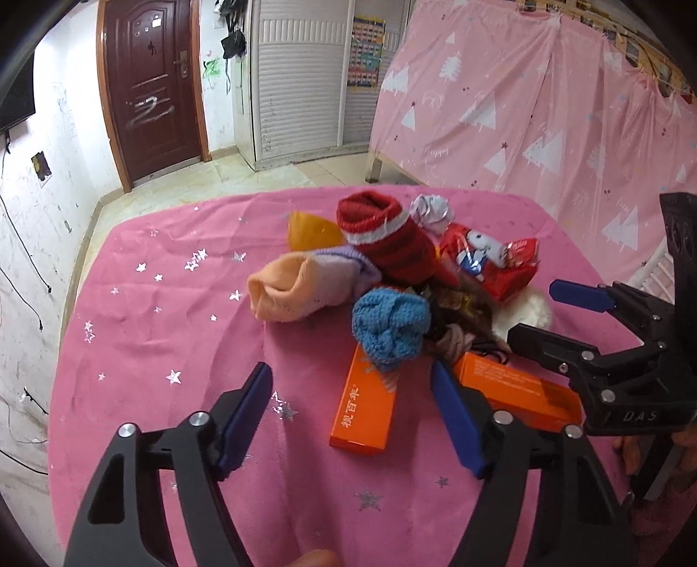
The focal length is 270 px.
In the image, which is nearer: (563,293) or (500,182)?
(563,293)

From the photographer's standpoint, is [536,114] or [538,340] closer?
[538,340]

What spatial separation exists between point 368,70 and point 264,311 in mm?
2411

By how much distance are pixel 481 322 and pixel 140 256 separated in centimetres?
27.4

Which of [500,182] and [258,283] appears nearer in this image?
[258,283]

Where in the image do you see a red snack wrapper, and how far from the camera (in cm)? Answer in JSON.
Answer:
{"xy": [492, 261], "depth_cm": 14.5}

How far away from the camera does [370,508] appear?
95 mm

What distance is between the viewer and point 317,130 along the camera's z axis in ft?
6.082

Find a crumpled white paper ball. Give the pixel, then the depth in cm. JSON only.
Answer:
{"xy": [431, 210], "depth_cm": 21.5}

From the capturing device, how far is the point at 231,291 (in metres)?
0.169

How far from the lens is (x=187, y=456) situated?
0.053m

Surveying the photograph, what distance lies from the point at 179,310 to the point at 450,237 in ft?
0.622

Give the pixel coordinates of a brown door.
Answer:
[148, 87]

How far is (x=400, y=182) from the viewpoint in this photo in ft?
5.675

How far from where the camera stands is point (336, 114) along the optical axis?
1813 millimetres

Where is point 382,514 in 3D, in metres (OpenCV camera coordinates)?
(0.015, 0.100, 0.093)

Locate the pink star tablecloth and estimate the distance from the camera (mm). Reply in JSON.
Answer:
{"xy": [174, 305], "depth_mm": 156}

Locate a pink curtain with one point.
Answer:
(544, 109)

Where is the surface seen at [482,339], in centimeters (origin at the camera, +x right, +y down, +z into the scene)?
(7.6, 2.4, 14.0)

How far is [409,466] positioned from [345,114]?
2380mm

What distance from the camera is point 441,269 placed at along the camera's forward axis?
5.96 inches

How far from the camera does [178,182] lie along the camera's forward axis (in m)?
1.728
